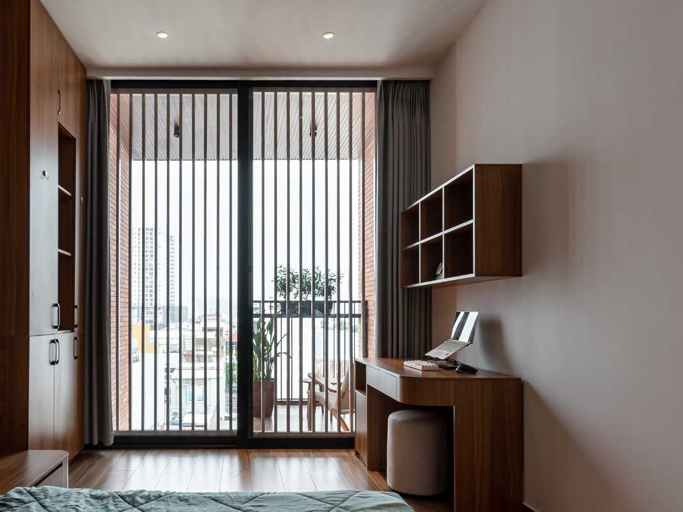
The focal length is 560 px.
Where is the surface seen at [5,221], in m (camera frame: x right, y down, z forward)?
(-1.85, -0.20, 2.82)

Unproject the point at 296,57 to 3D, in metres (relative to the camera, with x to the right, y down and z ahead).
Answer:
(-0.37, -1.47, 4.31)

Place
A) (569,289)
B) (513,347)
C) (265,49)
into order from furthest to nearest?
(265,49) > (513,347) > (569,289)

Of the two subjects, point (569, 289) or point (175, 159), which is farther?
point (175, 159)

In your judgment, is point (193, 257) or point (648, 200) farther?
point (193, 257)

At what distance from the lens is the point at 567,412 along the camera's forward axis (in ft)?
9.15

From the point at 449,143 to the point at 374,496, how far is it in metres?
3.10

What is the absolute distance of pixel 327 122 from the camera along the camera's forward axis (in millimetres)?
4773

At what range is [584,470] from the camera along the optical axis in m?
2.64

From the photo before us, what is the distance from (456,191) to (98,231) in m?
2.63

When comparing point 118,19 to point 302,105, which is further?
point 302,105

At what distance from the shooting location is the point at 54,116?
3.37 meters

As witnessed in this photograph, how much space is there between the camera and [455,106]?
4.30m

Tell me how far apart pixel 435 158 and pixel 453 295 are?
112cm

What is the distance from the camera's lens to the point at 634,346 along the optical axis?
2348 mm

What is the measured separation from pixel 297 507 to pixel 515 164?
2.30 m

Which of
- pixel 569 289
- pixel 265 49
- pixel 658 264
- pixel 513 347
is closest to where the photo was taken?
pixel 658 264

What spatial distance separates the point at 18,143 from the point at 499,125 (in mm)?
2773

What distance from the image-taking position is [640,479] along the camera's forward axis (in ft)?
7.48

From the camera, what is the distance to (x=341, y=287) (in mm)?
4707

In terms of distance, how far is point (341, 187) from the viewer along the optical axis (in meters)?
4.79

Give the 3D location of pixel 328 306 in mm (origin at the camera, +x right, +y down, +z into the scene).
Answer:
(-133, 424, 4675)

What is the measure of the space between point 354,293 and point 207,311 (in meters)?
1.23
